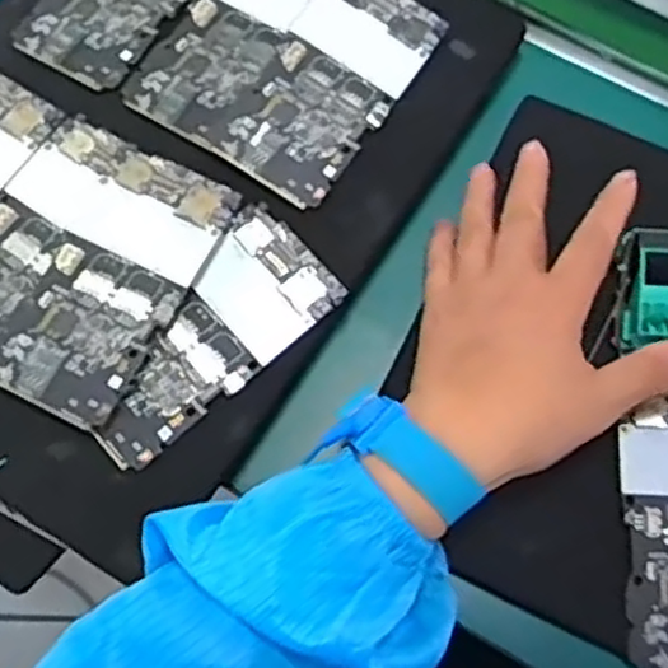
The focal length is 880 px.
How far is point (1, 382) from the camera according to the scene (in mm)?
403

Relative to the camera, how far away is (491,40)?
47.5 cm

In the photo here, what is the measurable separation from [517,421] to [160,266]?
180mm

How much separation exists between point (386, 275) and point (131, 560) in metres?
0.191

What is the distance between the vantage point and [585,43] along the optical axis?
0.497m

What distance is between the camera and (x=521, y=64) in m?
0.493

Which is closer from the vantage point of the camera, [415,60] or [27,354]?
[27,354]

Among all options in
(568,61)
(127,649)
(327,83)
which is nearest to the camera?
(127,649)

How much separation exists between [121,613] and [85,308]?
0.139 metres

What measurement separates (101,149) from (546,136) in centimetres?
23.7

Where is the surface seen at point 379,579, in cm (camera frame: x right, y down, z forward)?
(1.8, 9.6, 34.5)

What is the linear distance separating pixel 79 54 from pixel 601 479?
339 mm

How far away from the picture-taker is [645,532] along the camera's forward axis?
0.399 meters

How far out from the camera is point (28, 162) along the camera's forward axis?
447mm

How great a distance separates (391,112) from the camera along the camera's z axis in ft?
1.487

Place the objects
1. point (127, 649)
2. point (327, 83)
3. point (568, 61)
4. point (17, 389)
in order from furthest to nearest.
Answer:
point (568, 61)
point (327, 83)
point (17, 389)
point (127, 649)

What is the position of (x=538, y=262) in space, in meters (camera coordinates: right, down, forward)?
(0.094, -0.033, 0.401)

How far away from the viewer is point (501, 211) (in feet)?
1.394

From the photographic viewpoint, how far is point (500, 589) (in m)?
0.401

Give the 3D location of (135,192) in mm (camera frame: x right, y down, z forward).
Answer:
(-96, -68, 430)

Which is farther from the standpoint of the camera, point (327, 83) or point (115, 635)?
point (327, 83)

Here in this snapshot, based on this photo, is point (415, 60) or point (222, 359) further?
point (415, 60)

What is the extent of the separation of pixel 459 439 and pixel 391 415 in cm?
3.0
